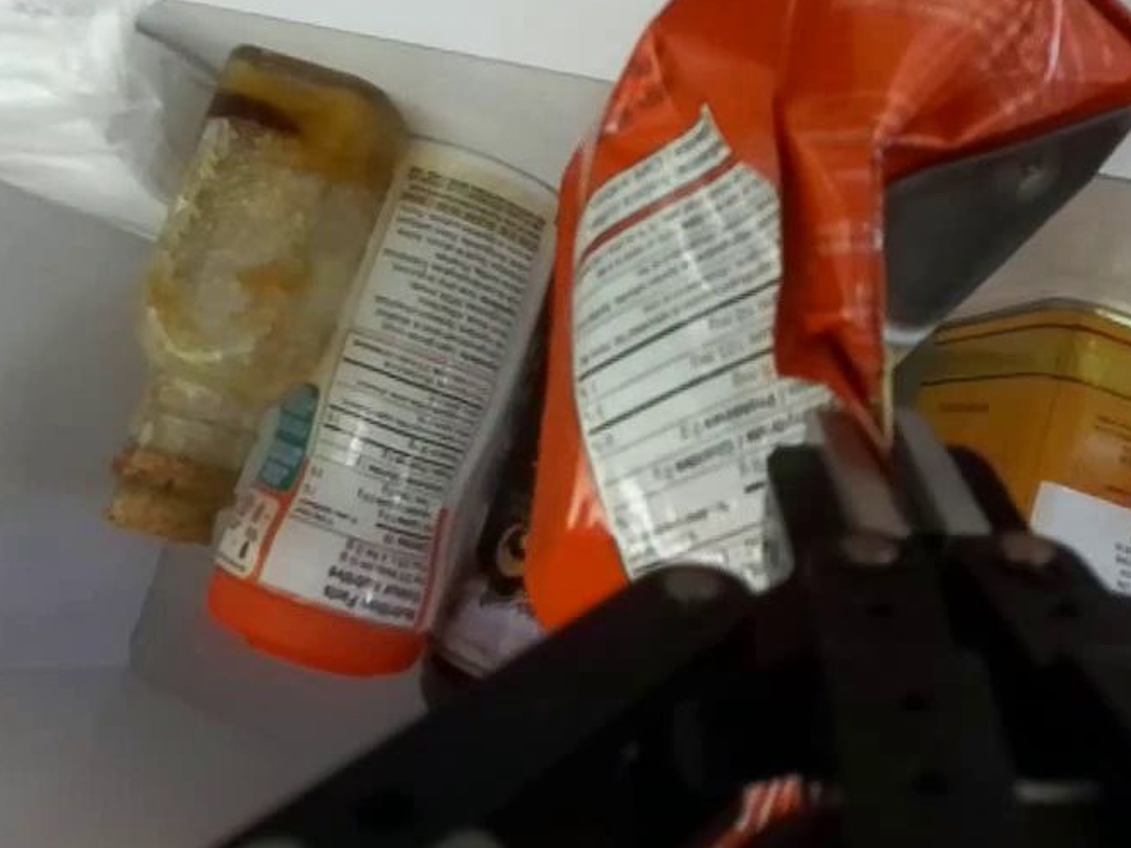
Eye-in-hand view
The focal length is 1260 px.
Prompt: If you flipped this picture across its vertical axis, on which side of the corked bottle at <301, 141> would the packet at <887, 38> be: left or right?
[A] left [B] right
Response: A

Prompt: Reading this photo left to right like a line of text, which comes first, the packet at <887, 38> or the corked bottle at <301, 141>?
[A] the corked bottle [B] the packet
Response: A

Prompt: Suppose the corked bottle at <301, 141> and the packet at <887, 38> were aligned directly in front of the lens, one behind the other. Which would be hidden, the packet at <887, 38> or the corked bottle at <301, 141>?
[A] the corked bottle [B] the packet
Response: A

